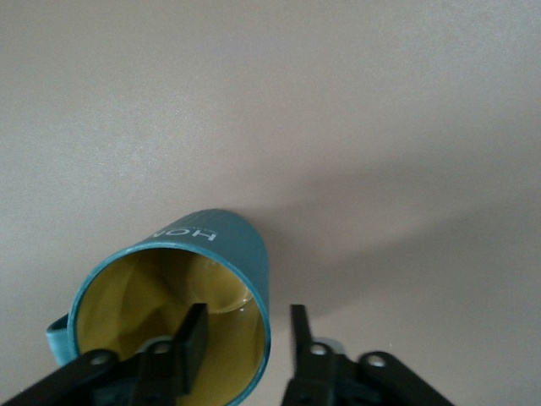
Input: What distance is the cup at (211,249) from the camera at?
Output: 14.1cm.
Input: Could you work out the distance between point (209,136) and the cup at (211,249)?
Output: 9.9cm.
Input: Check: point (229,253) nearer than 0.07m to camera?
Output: No.
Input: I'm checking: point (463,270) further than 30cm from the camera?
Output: No.
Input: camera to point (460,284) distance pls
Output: 22.9cm.
